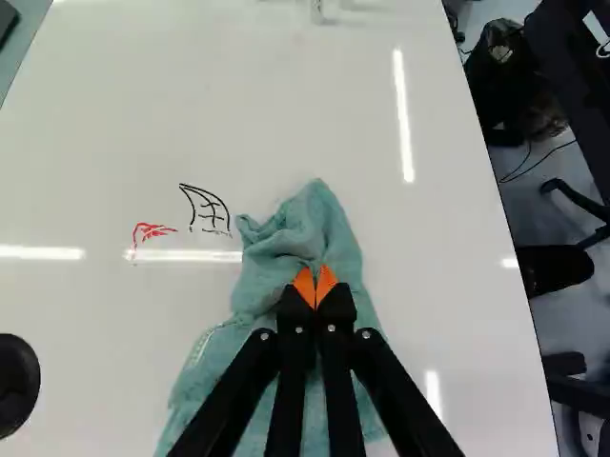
Which would the camera see as farther away: pixel [358, 137] or the green towel located at [202, 383]?
Answer:
pixel [358, 137]
How much distance separates the camera from the smaller red scribble located at [151, 231], in inches? Digits only.
Answer:
9.0
Looking at this photo, what's the depth of pixel [567, 281], in inches? Digits only.
Answer:
32.8
the black drawing located at [208, 210] further than 20 in from cam
(Y/N)
Answer:
N
How do pixel [324, 79] and pixel [544, 429] compare, which is closer to the camera?
Answer:
pixel [544, 429]
